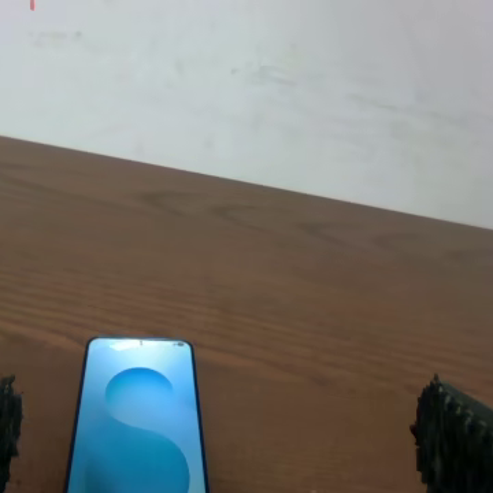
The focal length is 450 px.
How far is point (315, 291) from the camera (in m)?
0.43
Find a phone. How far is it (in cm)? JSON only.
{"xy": [138, 437], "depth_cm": 25.7}
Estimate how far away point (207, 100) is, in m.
0.56
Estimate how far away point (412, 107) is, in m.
0.56
